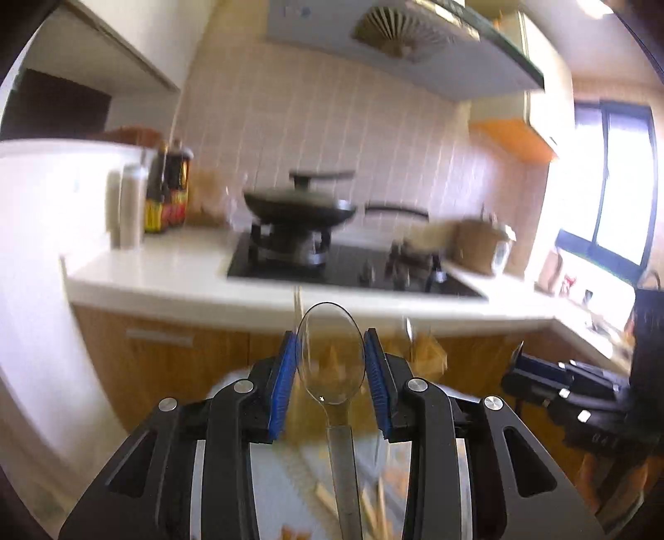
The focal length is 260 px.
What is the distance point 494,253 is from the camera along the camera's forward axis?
93.1cm

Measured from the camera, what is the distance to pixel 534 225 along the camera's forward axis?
1.09 m

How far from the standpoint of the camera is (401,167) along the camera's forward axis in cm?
97.3

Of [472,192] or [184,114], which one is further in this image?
[472,192]

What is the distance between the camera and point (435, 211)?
1086 millimetres

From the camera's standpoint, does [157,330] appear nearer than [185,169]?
Yes

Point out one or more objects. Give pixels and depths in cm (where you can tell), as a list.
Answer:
- clear plastic spoon (331, 357)
- wok (300, 210): 55.6 cm

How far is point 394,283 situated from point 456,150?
0.83m

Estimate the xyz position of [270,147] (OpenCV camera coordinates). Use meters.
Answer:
(-0.221, -0.470, 0.827)

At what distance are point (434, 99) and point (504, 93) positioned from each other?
1.098 feet

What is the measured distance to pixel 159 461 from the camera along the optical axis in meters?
0.04

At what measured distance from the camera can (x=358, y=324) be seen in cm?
45.7

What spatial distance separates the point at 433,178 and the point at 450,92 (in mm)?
436

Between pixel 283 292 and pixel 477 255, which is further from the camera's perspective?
pixel 477 255

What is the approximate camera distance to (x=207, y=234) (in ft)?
2.34

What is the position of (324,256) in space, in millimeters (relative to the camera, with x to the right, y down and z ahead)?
(-20, -56, 707)

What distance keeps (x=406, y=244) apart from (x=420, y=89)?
2.335ft

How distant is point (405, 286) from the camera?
2.047 ft
